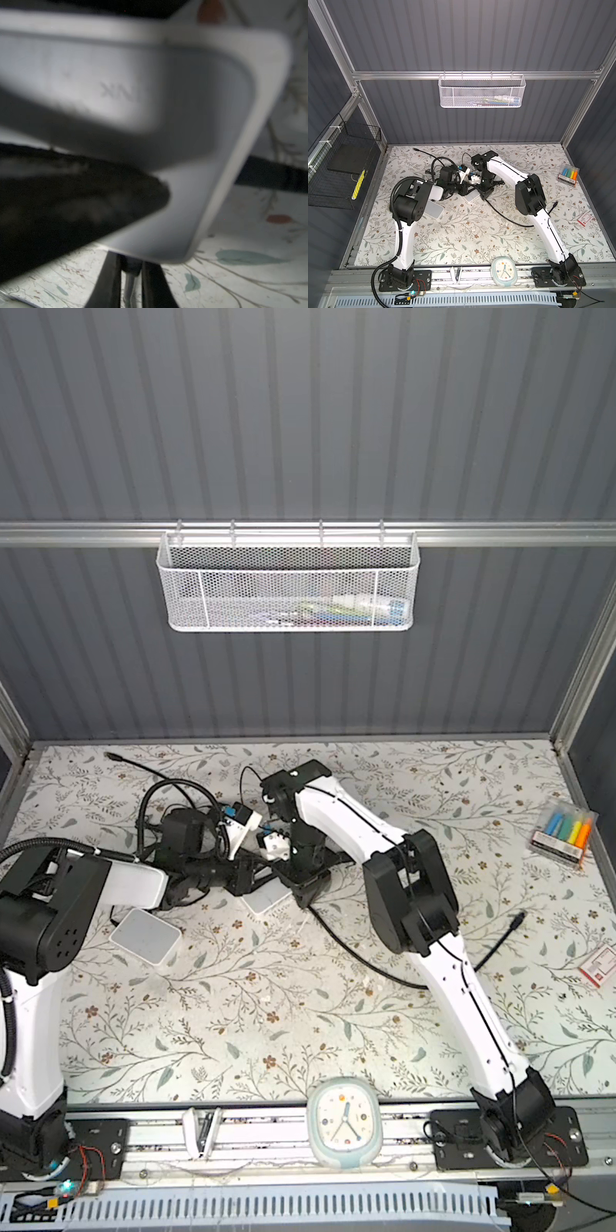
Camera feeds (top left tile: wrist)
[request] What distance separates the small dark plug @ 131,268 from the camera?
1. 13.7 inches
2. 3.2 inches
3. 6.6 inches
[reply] 2.
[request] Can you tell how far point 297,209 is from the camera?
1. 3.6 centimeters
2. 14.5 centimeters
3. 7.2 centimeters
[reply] 3.
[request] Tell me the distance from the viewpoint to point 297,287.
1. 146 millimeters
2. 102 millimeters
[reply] 2.
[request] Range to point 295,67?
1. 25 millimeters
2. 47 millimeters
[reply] 2.
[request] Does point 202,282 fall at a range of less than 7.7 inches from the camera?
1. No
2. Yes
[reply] 2.
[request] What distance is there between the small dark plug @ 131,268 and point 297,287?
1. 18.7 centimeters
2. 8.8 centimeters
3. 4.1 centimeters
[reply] 2.
